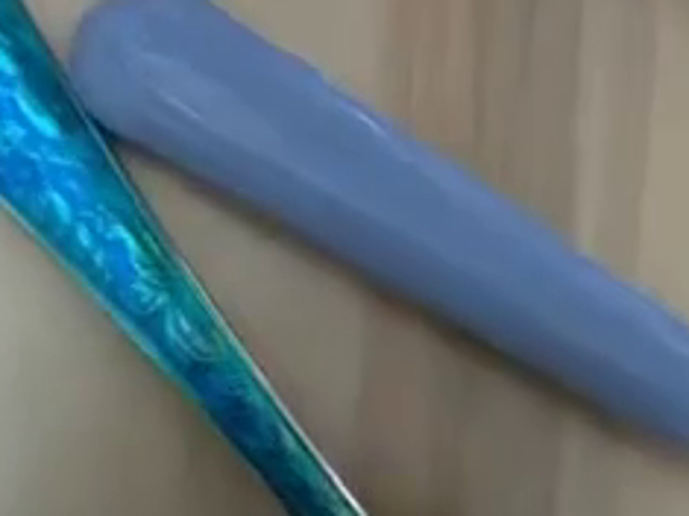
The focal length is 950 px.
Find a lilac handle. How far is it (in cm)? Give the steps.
Pixel: (194, 89)
Edges: (375, 280), (448, 159)
Size in pixels = sqrt((448 - 375)^2 + (280 - 159)^2) = 141 px
Actual size: about 1.7 cm
Distance = focal length * actual size / size in pixels = 950 * 1.7 / 141 = 11.5 cm
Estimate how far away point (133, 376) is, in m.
0.111
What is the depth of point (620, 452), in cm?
12.1
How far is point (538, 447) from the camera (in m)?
0.119
